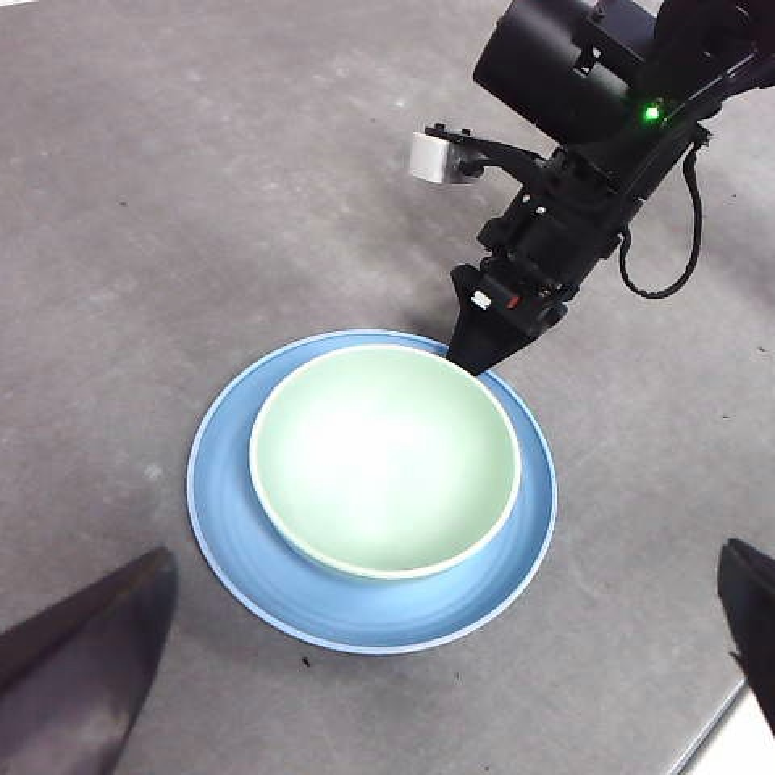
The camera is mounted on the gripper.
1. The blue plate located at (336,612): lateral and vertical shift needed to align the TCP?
left: 0.058m, down: 0.160m
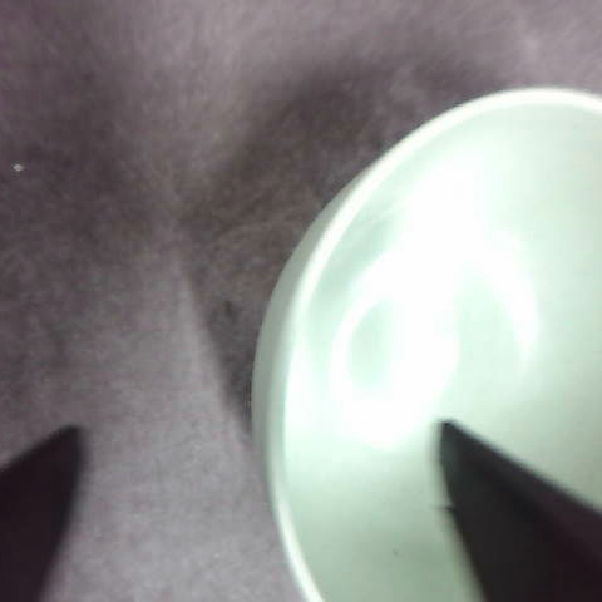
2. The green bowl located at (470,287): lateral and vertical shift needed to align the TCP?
right: 0.062m, up: 0.014m
